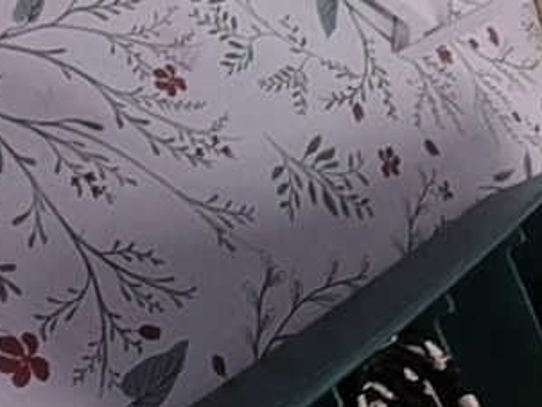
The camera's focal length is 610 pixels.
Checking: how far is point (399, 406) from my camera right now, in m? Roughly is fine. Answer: roughly 0.20 m
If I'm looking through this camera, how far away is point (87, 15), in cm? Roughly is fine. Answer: roughly 24 cm
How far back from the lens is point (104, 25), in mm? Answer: roughly 240 mm
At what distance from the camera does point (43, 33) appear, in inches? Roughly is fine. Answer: roughly 9 in
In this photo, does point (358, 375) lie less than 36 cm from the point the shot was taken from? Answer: yes
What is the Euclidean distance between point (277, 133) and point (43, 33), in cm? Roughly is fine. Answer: roughly 11 cm
